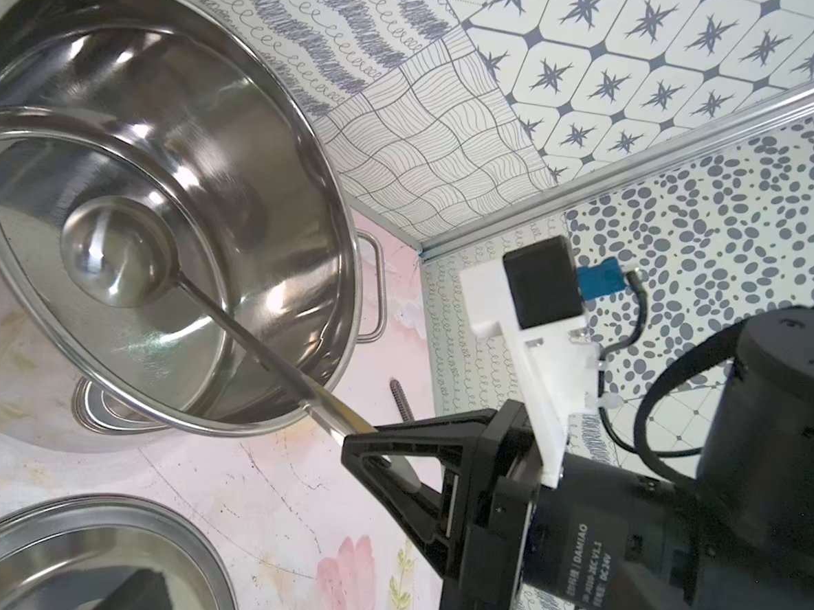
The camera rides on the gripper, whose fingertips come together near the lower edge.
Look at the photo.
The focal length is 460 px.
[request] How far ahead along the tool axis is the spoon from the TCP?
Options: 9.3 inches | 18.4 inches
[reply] 9.3 inches
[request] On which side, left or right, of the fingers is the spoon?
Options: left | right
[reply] left
